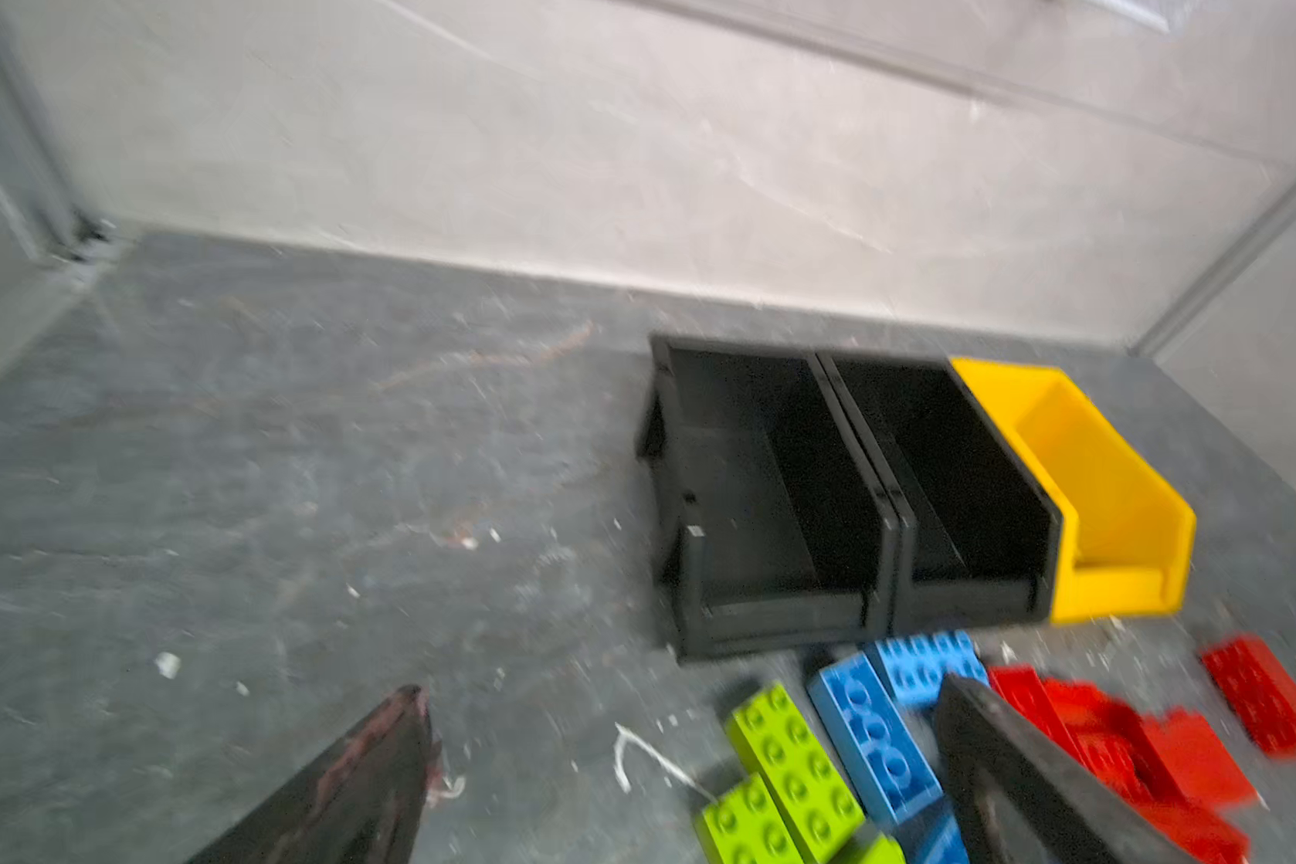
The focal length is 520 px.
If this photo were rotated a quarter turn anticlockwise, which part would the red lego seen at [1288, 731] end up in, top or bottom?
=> Top.
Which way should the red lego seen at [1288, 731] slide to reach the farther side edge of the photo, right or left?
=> Left.
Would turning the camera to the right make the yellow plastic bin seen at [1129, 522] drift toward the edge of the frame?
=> No.
